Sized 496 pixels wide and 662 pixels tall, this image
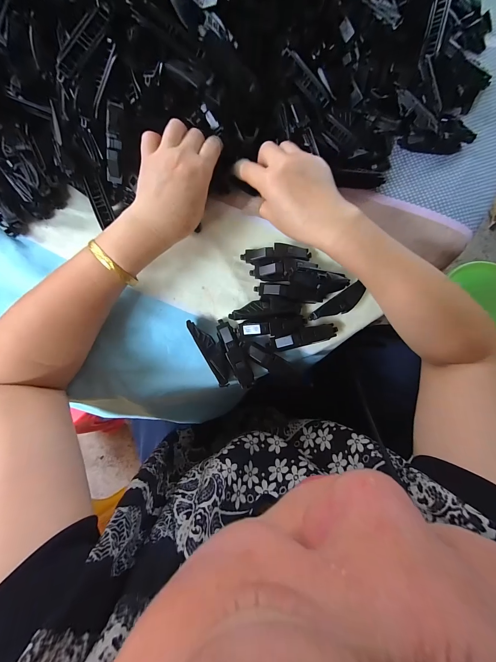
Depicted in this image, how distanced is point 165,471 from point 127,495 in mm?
83

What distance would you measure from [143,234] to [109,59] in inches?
6.89

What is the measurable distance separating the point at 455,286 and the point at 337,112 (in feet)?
0.840

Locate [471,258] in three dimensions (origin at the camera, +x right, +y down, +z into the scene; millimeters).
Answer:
(1082, -355, 1259)

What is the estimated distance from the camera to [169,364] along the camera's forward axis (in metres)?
0.305

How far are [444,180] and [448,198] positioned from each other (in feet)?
0.098

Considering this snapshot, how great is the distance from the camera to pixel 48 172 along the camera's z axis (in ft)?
0.950

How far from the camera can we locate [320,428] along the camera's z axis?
0.342 meters

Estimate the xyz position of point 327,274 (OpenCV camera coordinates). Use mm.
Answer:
(89, -65, 297)

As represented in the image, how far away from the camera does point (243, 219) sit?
0.318 metres

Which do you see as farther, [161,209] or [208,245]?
[208,245]

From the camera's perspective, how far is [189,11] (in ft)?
0.823

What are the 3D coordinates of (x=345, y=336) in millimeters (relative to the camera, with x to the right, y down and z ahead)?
(117, 6, 320)

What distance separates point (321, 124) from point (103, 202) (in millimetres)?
280

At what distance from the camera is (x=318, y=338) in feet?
0.983

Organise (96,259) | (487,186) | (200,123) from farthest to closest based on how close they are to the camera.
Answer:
(487,186), (200,123), (96,259)

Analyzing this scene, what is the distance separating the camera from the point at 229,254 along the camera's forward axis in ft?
1.042

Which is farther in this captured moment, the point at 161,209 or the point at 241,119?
the point at 241,119

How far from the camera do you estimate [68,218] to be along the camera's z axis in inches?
12.59

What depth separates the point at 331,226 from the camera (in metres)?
0.247

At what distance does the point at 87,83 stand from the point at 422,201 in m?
0.400

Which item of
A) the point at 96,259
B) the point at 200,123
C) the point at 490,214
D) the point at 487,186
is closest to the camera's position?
the point at 96,259

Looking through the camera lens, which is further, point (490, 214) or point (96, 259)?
point (490, 214)
